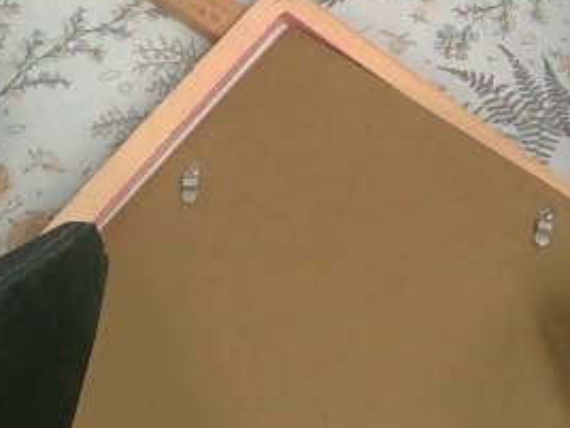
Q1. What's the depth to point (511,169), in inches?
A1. Around 19.7 in.

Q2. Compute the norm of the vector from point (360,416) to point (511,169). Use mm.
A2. Estimated: 158 mm.

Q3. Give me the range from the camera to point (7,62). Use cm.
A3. The depth is 49.9 cm.

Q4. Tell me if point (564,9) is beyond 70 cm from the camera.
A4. nope

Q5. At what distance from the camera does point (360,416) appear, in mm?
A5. That's 454 mm.

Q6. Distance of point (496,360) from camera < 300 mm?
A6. nope

